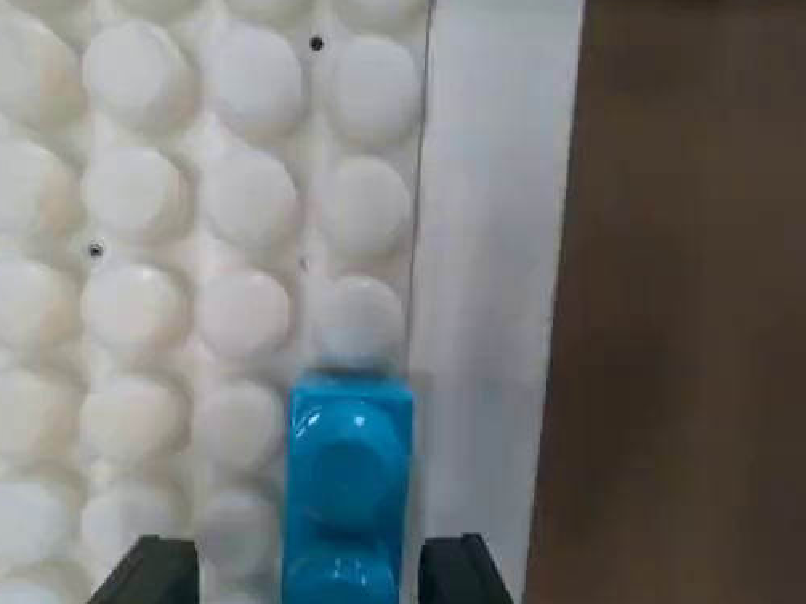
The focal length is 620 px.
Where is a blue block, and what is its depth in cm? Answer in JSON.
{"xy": [343, 515], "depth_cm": 13.8}
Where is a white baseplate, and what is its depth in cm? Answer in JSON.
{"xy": [77, 257], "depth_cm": 17.7}
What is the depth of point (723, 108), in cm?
19.4
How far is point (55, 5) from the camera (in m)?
0.166
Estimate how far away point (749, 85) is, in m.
0.194
